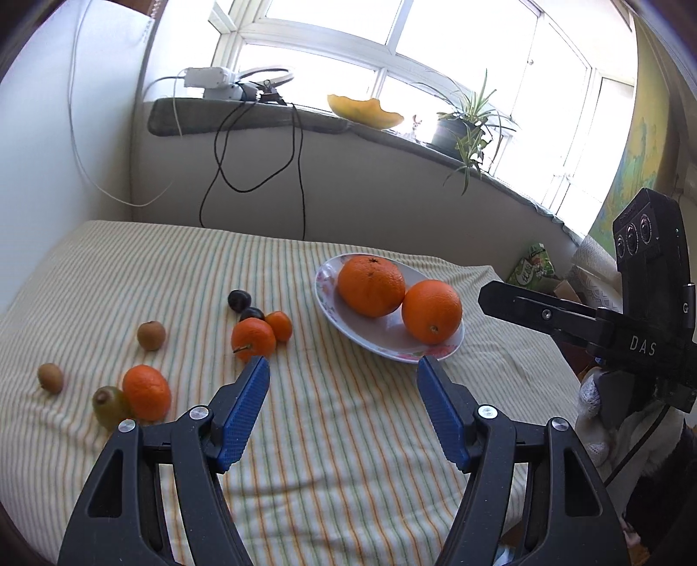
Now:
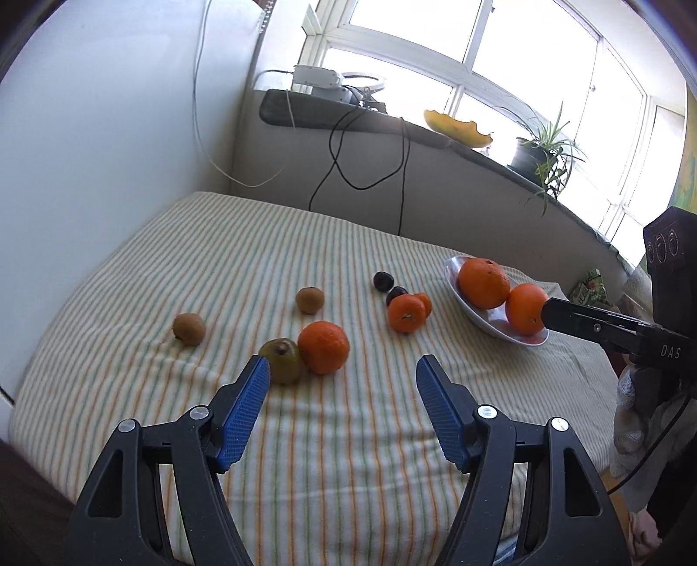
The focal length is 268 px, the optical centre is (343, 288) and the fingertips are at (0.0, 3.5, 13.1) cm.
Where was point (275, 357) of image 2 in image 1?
[97, 407]
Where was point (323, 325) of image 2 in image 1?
[139, 370]
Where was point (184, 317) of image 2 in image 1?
[44, 367]
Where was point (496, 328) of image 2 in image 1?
[379, 344]
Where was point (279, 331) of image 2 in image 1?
[119, 374]
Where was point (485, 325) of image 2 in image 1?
[361, 343]
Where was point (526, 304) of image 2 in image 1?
[425, 308]
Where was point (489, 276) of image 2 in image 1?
[370, 279]
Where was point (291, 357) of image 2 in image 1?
[112, 406]
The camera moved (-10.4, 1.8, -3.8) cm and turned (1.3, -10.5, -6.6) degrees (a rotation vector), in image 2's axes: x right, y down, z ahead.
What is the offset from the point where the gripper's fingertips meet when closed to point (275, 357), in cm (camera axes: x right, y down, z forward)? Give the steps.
Same point in image 1: (97, 407)
Lens distortion: too large to triangulate
Depth by eye ≈ 17.1 cm
Right of the camera ≈ -4.6 cm
Down from the camera ≈ 4.6 cm
From the fingertips = (right, down, depth) - fingertips = (-4.6, 4.6, 17.1) - (0.0, 3.5, 13.1) = (-4.6, 1.1, 4.0) cm
Between the fingers? no
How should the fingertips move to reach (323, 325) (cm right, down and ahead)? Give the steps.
Same point in image 1: (139, 370)
Lens distortion: too large to triangulate
Depth by eye ≈ 19.5 cm
Right of the camera = (x - centre x) * depth / focal length = (323 - 343) * 19.5 / 268 = -1.5 cm
Down from the camera = (y - centre y) * depth / focal length = (325 - 288) * 19.5 / 268 = 2.7 cm
From the fingertips = (right, down, depth) - fingertips = (-1.5, 2.7, 19.5) - (0.0, 3.5, 13.1) = (-1.5, -0.8, 6.4) cm
Between the fingers? no
